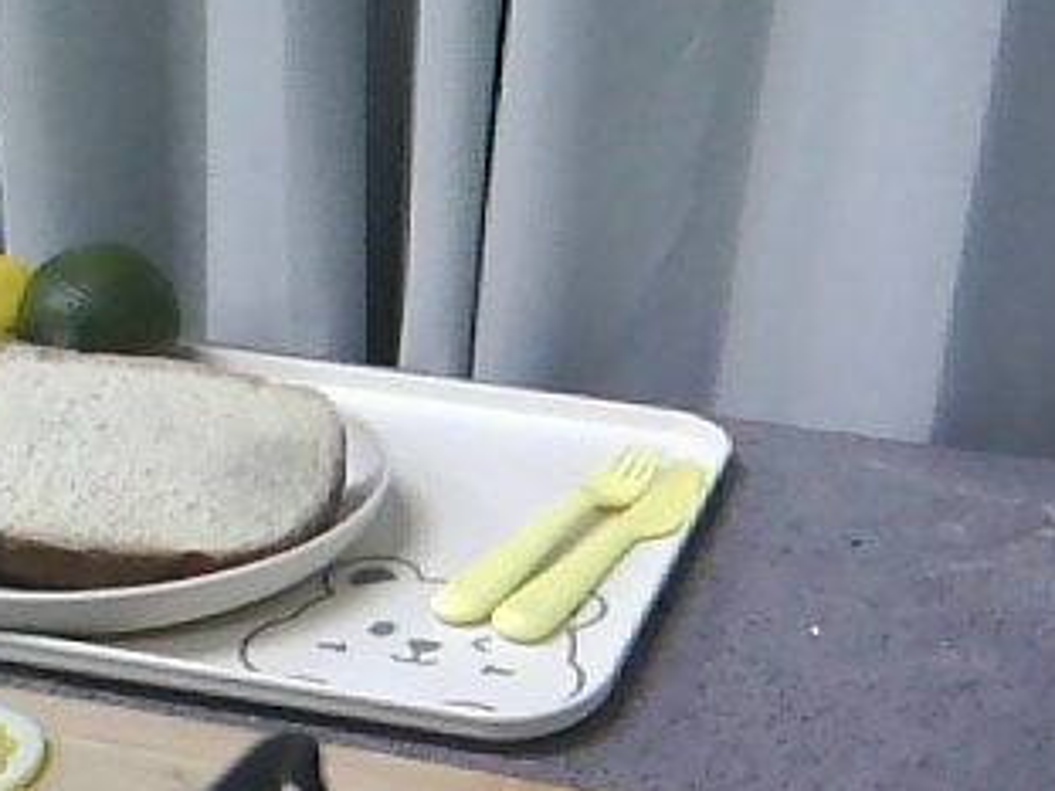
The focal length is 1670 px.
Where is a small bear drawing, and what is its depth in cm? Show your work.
Pixel: (364, 622)
Edges: (293, 610), (577, 658)
Span in pixels = √((577 − 293)² + (658 − 610)²) = 288 px
Real span ≈ 10.2 cm
Distance = focal length × real span / span in pixels = 1670 × 10.2 / 288 = 59.1 cm
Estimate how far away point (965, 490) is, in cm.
72.9
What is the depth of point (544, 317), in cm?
79.9
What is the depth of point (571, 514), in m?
0.65
